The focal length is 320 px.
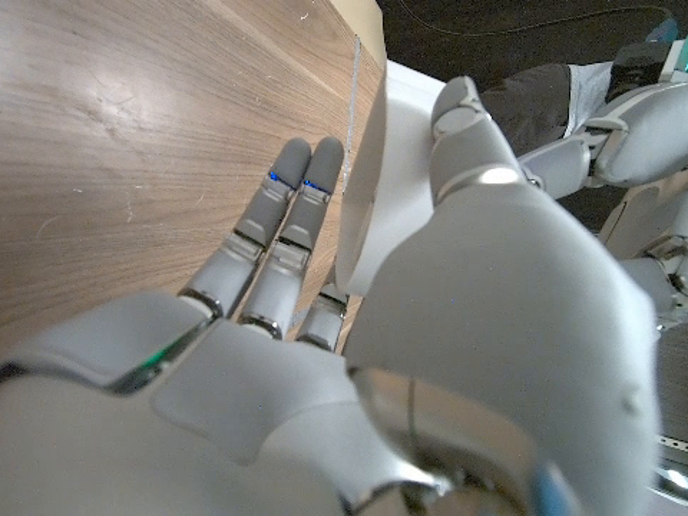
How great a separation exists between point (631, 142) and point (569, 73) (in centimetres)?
112.3

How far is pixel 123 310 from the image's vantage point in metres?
0.070

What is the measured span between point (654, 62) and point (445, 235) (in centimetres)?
22.5

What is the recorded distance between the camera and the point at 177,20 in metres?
0.267

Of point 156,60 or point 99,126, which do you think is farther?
point 156,60

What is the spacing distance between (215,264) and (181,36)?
0.848 feet

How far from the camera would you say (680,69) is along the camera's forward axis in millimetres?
187

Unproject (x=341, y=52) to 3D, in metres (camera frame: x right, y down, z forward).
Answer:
(-0.004, -0.311, 0.538)

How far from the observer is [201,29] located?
29.0cm

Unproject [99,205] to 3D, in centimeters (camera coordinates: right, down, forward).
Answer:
(-17.9, -3.5, 23.2)

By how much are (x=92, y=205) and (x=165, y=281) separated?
0.283 feet

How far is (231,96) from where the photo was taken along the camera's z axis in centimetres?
33.4

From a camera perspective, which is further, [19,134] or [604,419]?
[19,134]

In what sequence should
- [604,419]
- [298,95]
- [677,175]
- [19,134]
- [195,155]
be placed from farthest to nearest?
[298,95] > [195,155] > [19,134] > [677,175] > [604,419]

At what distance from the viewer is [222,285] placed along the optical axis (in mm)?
102

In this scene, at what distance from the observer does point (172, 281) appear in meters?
0.300

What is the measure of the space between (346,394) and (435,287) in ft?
0.087

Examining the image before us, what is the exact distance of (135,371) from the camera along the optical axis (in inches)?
2.35

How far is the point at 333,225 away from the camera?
0.617 metres

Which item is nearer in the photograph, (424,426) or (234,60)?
(424,426)

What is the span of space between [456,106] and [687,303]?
0.128 meters

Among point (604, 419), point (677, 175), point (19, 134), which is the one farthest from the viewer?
point (19, 134)

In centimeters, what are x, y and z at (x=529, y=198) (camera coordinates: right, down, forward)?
(3.9, -1.1, 6.8)
